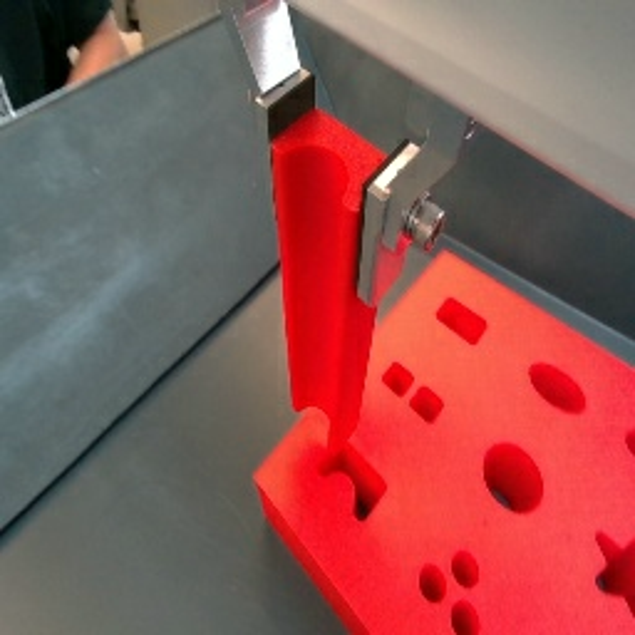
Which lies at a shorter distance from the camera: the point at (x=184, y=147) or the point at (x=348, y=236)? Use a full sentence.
Of the point at (x=184, y=147) and the point at (x=348, y=236), the camera is closer to the point at (x=348, y=236).
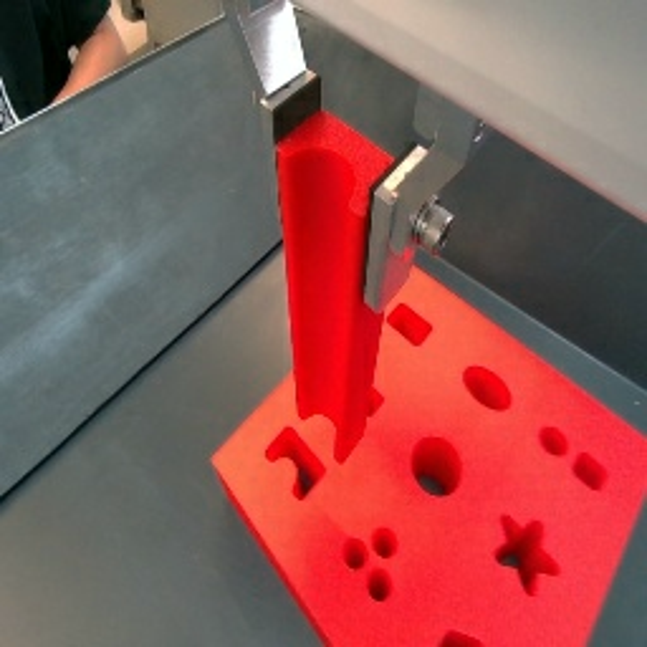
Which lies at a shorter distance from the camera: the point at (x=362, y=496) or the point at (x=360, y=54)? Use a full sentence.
Of the point at (x=362, y=496) and the point at (x=360, y=54), the camera is closer to the point at (x=362, y=496).
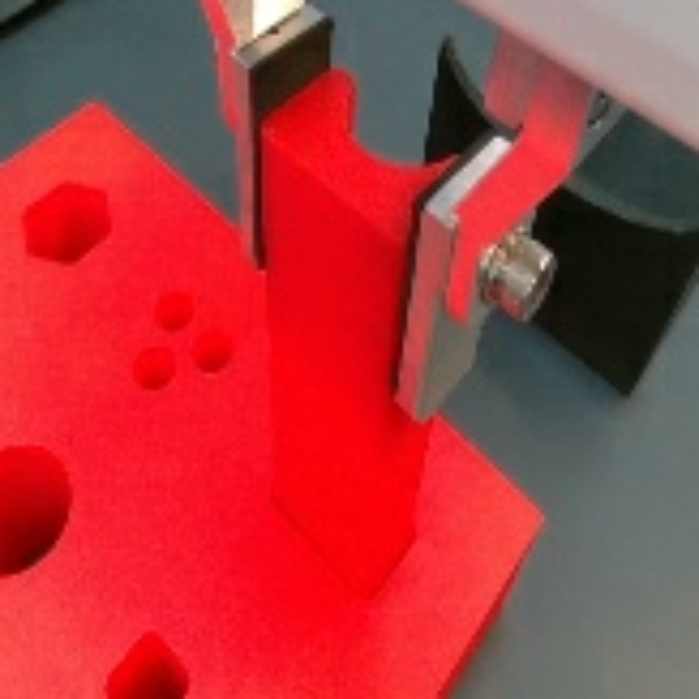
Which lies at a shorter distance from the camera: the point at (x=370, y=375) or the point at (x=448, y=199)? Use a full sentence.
Of the point at (x=370, y=375) and the point at (x=448, y=199), the camera is closer to the point at (x=448, y=199).
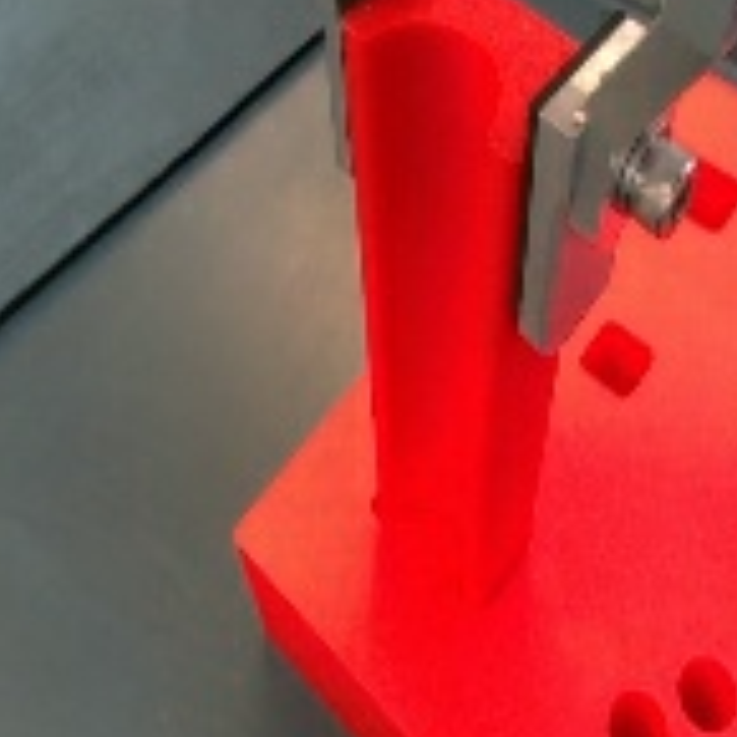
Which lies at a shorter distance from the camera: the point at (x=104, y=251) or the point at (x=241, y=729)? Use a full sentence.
Of the point at (x=104, y=251) and the point at (x=241, y=729), the camera is closer to the point at (x=241, y=729).
